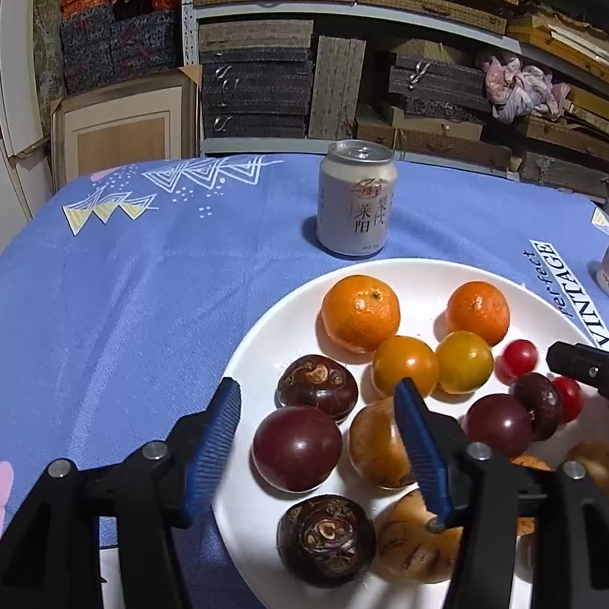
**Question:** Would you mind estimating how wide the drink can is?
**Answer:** 0.062 m.

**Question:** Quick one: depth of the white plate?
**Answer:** 0.188 m.

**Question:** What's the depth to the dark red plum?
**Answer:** 0.129 m.

